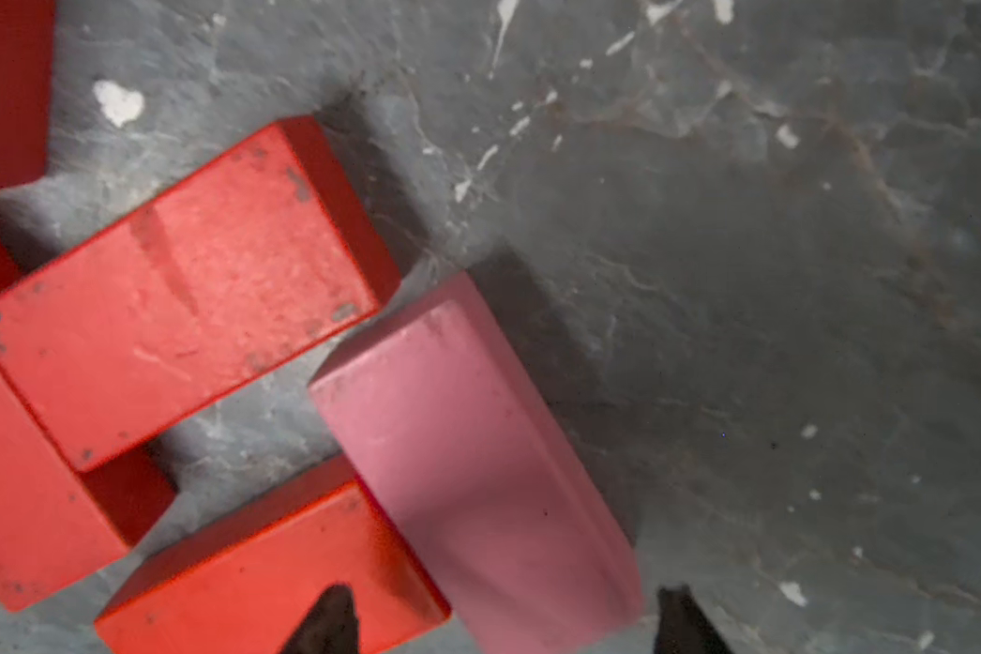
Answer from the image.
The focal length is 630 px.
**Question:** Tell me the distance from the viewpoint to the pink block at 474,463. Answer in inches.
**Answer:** Approximately 3.9 inches.

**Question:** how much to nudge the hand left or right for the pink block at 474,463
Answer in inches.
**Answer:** Left by 0.3 inches.

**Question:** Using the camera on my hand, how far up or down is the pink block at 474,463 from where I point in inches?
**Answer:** Up by 0.7 inches.

